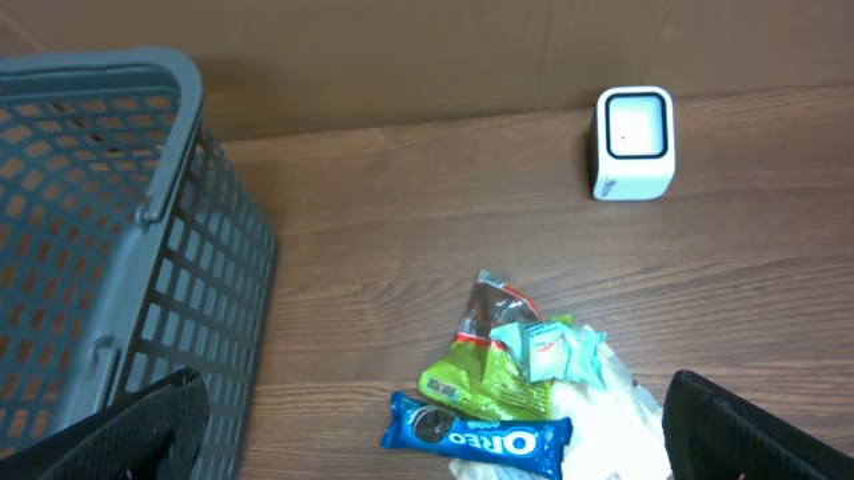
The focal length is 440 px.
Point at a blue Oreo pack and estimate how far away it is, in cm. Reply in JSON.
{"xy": [523, 446], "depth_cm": 40.7}
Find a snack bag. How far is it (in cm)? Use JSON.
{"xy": [475, 382], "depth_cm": 46.2}
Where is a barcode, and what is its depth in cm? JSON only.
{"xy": [441, 387], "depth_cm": 47.4}
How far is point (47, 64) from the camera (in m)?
0.370
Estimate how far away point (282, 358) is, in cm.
53.5
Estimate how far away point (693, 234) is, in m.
0.542
